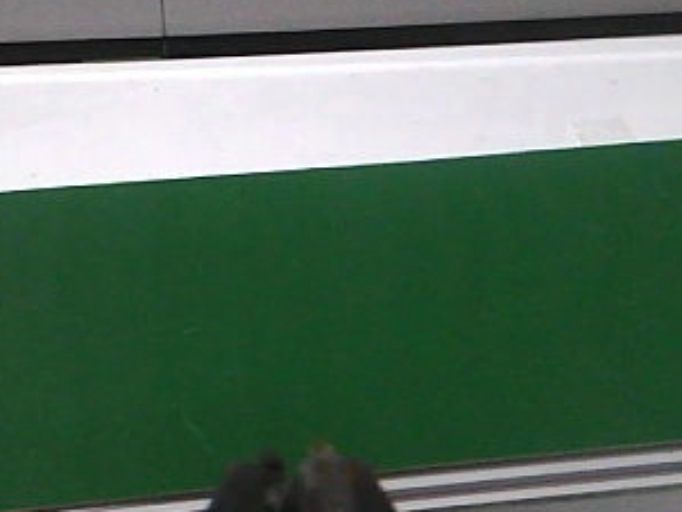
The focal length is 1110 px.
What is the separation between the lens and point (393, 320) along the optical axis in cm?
38.8

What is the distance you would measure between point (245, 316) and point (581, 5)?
342 millimetres

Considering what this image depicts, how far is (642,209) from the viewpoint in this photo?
43.6 centimetres

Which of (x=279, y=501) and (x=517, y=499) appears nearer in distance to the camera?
(x=279, y=501)

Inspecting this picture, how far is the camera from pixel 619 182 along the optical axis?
0.45 metres

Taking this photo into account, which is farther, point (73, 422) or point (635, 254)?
point (635, 254)

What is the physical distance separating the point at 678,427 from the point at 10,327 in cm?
22.4

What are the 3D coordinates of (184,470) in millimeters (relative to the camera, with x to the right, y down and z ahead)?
(-48, 66, 338)

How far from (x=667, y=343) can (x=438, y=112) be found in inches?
9.36

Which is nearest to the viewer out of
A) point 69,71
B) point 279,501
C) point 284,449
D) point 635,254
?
point 279,501

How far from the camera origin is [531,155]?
45.7 cm

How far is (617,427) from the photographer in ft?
1.18

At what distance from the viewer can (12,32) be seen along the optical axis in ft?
1.95

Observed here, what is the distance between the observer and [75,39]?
60.4 centimetres

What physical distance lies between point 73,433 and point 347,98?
0.30 meters

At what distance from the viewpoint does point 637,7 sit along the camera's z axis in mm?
644

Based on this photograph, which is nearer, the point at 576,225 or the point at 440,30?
the point at 576,225

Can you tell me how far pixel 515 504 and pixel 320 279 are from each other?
104mm

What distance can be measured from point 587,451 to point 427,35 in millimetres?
339

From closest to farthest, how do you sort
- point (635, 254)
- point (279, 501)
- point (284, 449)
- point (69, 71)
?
point (279, 501), point (284, 449), point (635, 254), point (69, 71)

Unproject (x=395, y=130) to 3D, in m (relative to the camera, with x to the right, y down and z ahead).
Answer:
(0.028, -0.065, 0.577)

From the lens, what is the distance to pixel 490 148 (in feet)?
1.87

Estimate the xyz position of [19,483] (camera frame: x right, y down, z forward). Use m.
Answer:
(-0.097, 0.069, 0.331)
